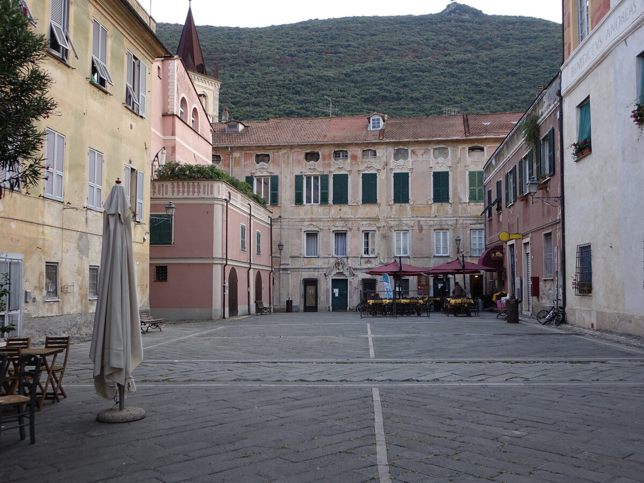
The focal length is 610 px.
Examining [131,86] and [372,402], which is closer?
[372,402]

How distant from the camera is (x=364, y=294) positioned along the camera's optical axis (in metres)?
34.2

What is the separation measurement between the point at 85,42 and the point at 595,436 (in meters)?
14.4

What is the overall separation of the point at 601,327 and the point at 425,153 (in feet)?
74.6

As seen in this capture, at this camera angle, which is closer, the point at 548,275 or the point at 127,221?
the point at 127,221

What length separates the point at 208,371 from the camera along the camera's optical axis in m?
9.02

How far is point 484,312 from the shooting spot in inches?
1105

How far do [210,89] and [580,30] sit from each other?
3395cm

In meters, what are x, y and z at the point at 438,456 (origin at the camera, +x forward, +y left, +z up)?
(4.47, -0.85, -1.57)

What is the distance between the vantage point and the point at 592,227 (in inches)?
572

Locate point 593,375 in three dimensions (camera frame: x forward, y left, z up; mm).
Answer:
(8156, -3611, -1786)

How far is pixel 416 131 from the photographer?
3634cm

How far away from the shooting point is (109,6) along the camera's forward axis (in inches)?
637

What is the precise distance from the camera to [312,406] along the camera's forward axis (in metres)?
6.33

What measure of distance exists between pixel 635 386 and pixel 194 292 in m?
18.9

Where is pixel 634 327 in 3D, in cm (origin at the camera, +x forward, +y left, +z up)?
(1227, -624, -171)

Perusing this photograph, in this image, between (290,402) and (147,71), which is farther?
(147,71)

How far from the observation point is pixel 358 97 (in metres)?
74.1

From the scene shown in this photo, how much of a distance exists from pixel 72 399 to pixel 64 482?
3145 mm

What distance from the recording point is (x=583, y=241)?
1518 centimetres

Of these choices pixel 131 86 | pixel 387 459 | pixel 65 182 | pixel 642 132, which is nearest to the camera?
pixel 387 459

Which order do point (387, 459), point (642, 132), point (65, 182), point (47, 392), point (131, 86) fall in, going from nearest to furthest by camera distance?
point (387, 459)
point (47, 392)
point (642, 132)
point (65, 182)
point (131, 86)

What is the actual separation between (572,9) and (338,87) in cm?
6280
